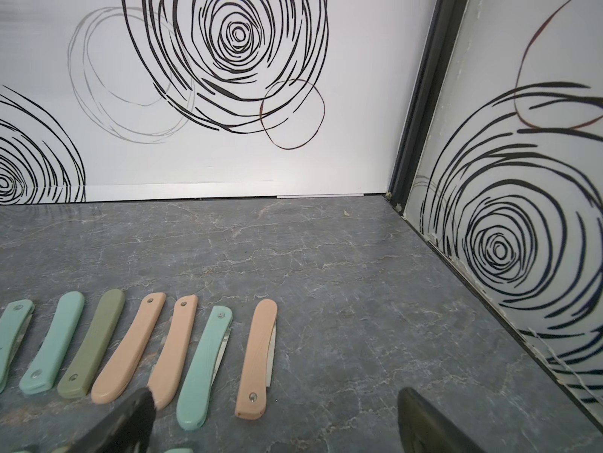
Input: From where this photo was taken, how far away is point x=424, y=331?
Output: 0.270 meters
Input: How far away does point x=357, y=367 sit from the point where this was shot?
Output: 0.229 meters
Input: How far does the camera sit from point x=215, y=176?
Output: 0.507 meters
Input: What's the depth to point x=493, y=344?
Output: 0.265 meters
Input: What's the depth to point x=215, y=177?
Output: 0.508 meters
